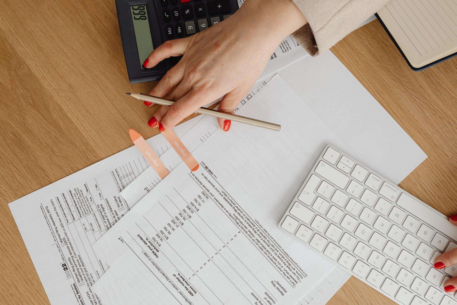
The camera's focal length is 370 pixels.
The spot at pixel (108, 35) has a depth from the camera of 44.2 centimetres.
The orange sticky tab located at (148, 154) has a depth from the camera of 43.9 centimetres.
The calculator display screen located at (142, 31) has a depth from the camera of 42.7 centimetres.
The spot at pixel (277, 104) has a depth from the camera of 45.3 centimetres.
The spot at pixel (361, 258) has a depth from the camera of 43.2 centimetres.
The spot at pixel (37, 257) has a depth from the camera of 42.2 centimetres.
